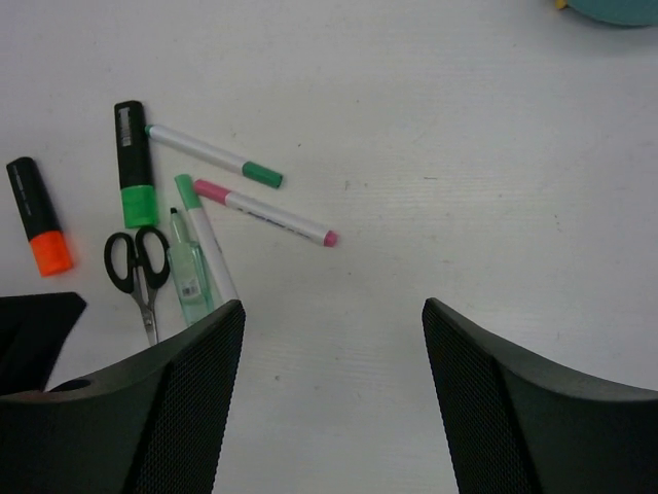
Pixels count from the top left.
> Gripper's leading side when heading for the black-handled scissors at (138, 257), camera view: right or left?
left
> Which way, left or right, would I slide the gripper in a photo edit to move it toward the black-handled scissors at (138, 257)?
left
